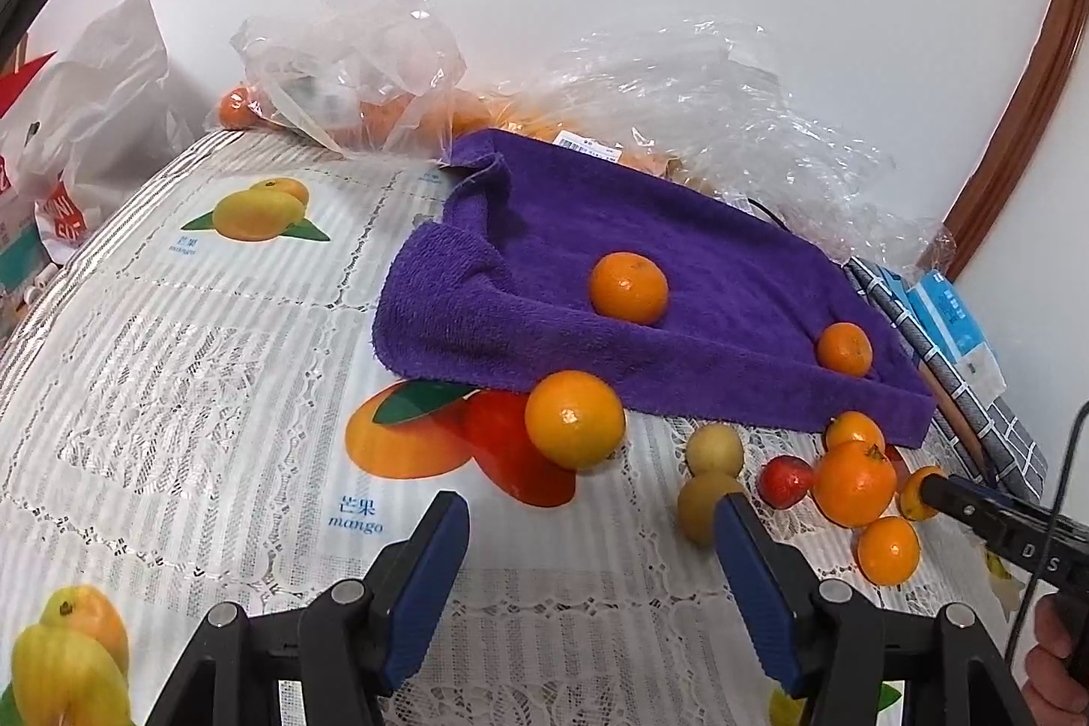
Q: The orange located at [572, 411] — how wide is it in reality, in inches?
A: 1.3 inches
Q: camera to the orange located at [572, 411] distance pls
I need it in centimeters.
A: 14.9 centimeters
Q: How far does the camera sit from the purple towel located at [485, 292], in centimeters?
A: 15.0 centimeters
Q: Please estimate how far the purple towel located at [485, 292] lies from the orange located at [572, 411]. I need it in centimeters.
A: 4.9 centimeters
